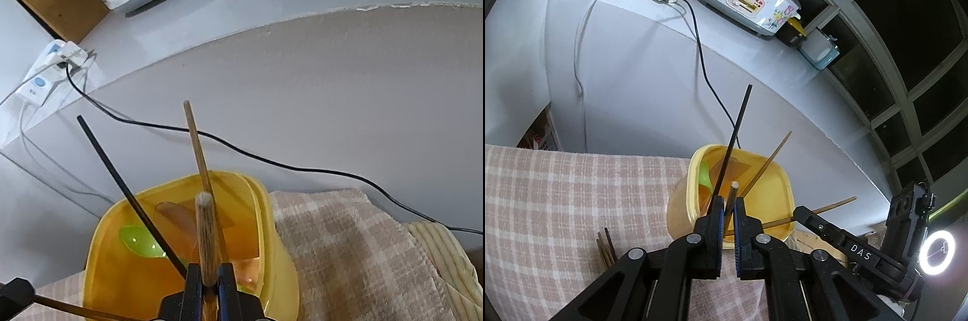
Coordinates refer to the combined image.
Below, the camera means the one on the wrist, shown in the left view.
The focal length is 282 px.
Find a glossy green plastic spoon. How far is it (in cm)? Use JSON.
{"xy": [142, 242], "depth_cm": 23.0}
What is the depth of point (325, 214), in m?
0.285
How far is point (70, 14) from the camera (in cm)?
52.6
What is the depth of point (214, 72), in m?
0.215
